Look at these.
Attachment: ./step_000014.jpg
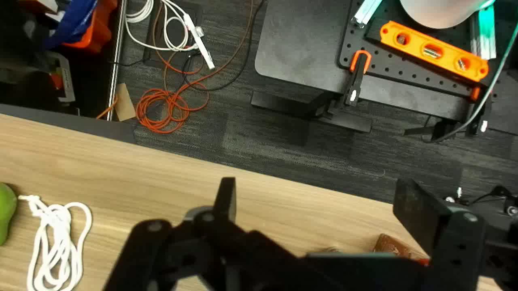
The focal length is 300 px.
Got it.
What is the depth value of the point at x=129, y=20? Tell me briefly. About 151.6 centimetres.
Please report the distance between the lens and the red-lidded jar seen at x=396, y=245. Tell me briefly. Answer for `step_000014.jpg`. That's 42.5 centimetres.
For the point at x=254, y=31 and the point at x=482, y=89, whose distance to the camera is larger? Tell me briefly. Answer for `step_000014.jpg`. The point at x=254, y=31 sits farther back.
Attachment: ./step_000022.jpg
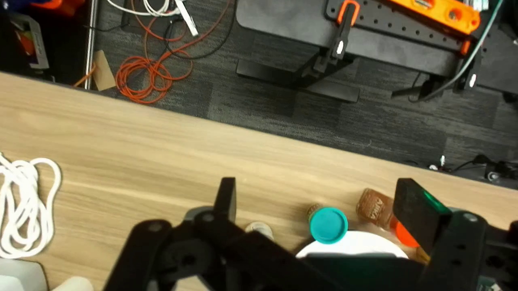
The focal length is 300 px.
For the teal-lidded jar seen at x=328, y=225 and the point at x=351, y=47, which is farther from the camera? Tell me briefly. The point at x=351, y=47, I'd say.
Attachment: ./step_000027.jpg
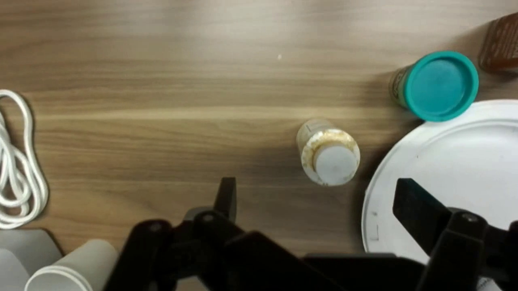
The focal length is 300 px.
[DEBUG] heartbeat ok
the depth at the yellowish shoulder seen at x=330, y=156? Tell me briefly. It's about 19.0 centimetres away.
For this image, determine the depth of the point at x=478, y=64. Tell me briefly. Maybe 26.1 centimetres.
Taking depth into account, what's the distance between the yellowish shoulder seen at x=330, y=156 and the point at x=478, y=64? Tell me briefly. About 18.1 centimetres.
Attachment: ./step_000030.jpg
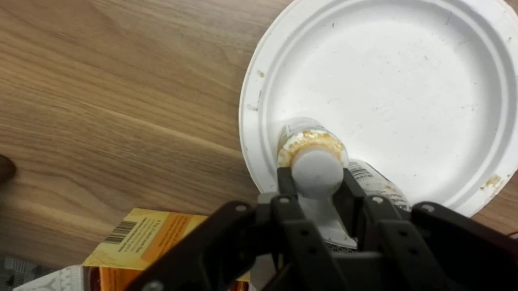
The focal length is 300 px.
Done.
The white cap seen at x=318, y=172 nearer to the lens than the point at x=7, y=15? yep
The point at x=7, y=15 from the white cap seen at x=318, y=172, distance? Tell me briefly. About 26.9 centimetres.
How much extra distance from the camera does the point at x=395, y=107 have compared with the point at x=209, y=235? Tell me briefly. Approximately 13.7 centimetres.
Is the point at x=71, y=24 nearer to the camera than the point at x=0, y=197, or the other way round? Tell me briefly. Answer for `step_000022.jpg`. The nearer one is the point at x=0, y=197.
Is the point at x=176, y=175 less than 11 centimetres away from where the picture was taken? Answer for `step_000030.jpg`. nope
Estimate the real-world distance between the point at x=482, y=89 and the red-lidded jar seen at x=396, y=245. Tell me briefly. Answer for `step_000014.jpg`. Somewhere around 35.2 centimetres.
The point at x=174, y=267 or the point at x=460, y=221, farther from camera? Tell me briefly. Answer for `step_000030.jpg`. The point at x=460, y=221, I'd say.
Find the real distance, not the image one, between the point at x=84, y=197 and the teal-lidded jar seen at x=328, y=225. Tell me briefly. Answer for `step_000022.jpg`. I get 33.9 centimetres.
